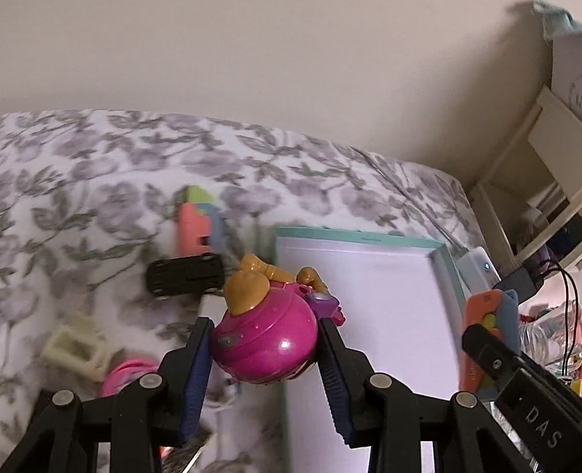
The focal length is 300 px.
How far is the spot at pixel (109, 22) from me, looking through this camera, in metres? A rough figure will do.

0.29 m.

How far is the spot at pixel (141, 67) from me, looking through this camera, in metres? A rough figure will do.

0.36 m.

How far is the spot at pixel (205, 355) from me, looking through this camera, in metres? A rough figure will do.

0.10 m.

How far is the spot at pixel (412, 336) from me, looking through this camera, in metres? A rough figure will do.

0.29 m.

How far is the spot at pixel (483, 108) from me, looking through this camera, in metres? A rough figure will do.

0.44 m.

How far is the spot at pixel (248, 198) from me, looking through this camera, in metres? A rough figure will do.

0.34 m.

